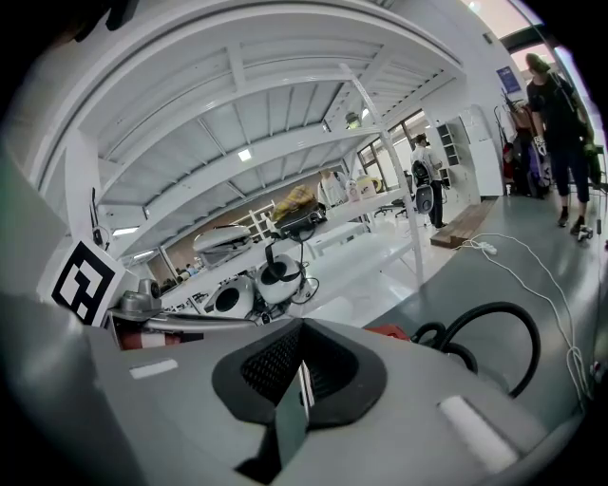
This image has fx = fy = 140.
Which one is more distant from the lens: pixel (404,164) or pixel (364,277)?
pixel (404,164)
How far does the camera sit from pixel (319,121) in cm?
114.0 centimetres
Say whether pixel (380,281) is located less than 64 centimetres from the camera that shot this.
nope
